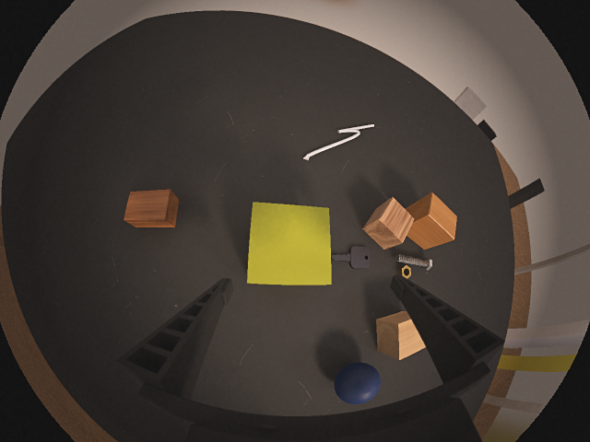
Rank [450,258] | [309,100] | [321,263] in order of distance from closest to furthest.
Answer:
[321,263]
[450,258]
[309,100]

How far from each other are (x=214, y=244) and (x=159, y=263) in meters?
0.06

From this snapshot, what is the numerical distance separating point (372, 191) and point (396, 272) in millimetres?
91

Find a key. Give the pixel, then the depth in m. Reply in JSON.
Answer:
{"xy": [355, 257], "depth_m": 0.171}

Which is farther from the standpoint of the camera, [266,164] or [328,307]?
[266,164]

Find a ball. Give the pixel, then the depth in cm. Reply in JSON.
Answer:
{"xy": [357, 383], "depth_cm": 10.5}

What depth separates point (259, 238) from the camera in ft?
0.37

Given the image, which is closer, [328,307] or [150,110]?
[328,307]

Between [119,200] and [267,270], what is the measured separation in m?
0.18

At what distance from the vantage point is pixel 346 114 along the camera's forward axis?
0.24 meters

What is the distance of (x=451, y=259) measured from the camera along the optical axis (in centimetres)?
19.7

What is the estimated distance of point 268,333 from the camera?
14.0 cm

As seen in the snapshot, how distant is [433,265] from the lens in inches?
7.41

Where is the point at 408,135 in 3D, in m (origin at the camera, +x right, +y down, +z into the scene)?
(0.186, -0.139, 0.258)

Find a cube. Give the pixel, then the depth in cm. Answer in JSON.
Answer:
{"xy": [389, 224], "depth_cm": 15.6}

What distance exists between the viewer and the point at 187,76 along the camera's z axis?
0.737 ft

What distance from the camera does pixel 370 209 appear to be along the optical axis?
0.20 m

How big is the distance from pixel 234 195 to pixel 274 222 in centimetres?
7.4

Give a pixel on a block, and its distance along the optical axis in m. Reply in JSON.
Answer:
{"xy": [289, 245], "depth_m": 0.116}

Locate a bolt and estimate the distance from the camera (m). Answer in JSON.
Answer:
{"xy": [425, 262], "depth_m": 0.176}

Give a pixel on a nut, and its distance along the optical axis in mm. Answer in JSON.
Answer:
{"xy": [406, 270], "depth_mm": 177}

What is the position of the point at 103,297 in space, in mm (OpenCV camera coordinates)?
(-190, 77, 114)

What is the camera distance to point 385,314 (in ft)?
0.53
